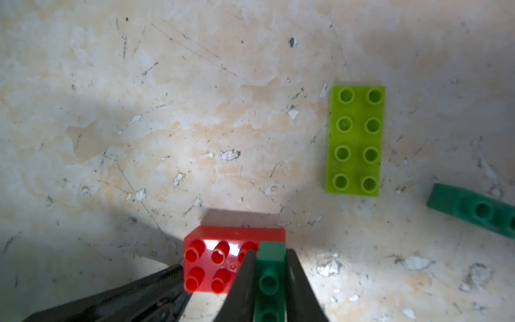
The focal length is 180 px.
If the robot exchanged the positions of the red brick located at x=212, y=261 and the lime brick located at x=354, y=139, would the lime brick located at x=354, y=139 appear on the right or left of the red brick located at x=212, y=261?
left
After a horizontal flip of the picture, would the lime brick located at x=354, y=139 sit further to the left or right than the red brick located at x=212, y=261?
left
